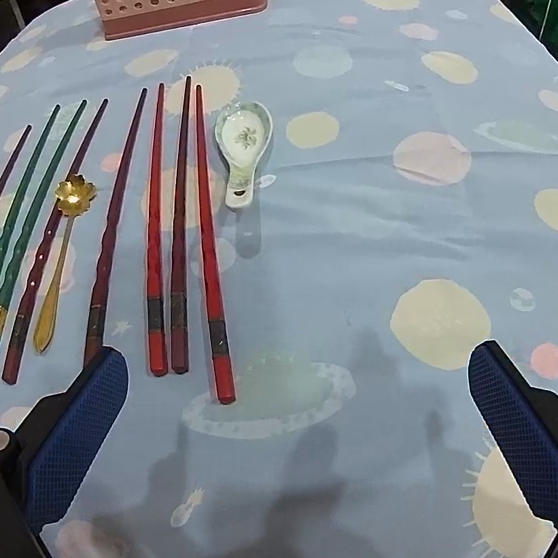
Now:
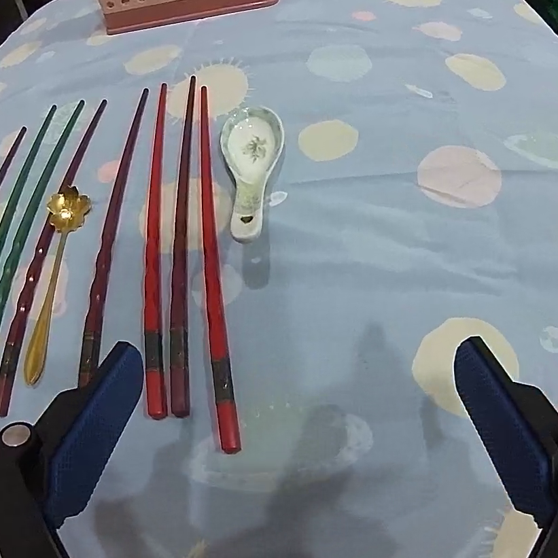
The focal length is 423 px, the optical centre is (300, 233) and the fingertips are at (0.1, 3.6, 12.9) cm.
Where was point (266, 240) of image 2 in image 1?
[257, 216]
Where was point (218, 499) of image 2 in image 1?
[214, 447]
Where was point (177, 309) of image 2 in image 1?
[176, 279]
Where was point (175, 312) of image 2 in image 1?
[175, 281]
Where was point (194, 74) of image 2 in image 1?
[189, 74]
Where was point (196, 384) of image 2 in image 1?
[194, 343]
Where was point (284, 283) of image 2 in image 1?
[273, 252]
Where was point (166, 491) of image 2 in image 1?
[166, 441]
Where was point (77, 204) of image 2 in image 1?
[84, 191]
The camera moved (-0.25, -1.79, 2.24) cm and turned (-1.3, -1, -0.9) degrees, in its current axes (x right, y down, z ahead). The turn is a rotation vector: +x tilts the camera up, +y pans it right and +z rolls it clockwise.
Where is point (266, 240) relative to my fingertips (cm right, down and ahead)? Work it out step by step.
Match in image 1: (257, 216)
Lens distortion: small
Without the rotation = (257, 216) rotated by (1.3, 1, 0.9) degrees = (265, 206)
Parallax in y = 206 - 240 = -34 px
Pixels from centre = 206 - 233 = -27 px
Depth = (focal length * move down - pixels from centre * move ahead) / parallax = (423 * (-1.79) - (-27) * 2.24) / (-34) = (-757.17 - (-60.48)) / (-34) = -696.69 / (-34) = 20.5 cm
Right of the camera = (x - centre x) * depth / focal length = (266 - 300) * 20.5 / 423 = -1.6 cm
Down from the camera = (y - centre y) * depth / focal length = (240 - 233) * 20.5 / 423 = 0.3 cm
Offset = (right, down, depth) - fingertips = (-1.6, 0.3, 20.5) - (0.1, 3.6, 12.9) = (-1.7, -3.3, 7.6) cm
Is that point where the fingertips would close? no
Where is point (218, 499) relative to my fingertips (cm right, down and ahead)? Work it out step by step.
Match in image 1: (214, 447)
Lens distortion: too large to triangulate
Depth by eye ≈ 13.8 cm
Right of the camera ≈ -3.2 cm
Down from the camera ≈ 10.4 cm
Offset = (right, down, depth) - fingertips = (-3.2, 10.4, 13.8) - (0.1, 3.6, 12.9) = (-3.3, 6.8, 0.9) cm
Is that point where the fingertips would close? no
